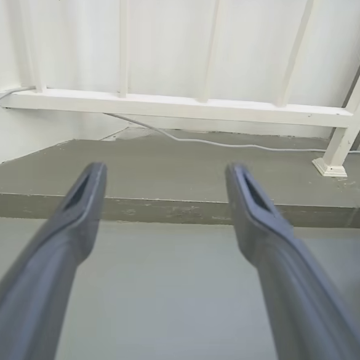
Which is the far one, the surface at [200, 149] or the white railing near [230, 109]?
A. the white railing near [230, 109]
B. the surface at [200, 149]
B
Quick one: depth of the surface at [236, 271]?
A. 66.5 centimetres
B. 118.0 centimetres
A
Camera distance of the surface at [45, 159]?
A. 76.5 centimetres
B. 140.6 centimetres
A
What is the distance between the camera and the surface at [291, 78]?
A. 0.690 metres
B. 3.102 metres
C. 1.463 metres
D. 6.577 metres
A
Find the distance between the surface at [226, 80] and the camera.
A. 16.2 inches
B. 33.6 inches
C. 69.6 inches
B
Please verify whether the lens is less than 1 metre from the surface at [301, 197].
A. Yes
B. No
A
